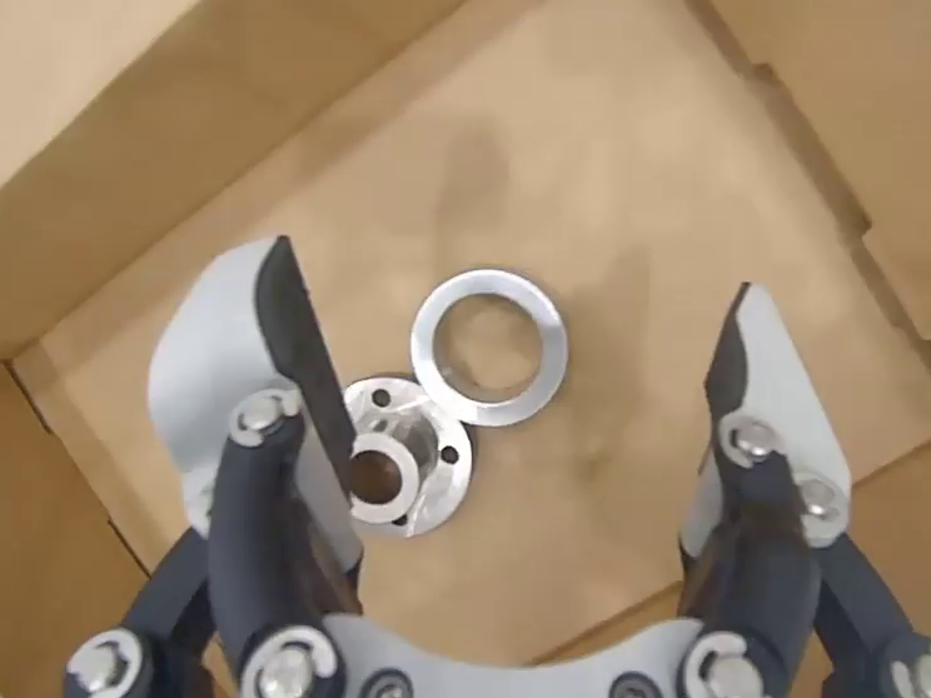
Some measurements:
**The round flange near (488, 282) is how far from the camera? I need it in meters. Answer in a sentence.**
The depth is 0.193m.

**Measure the width of the round flange near (488, 282) from the image. I need it in meters. Tell me briefly.**
Probably around 0.052m.

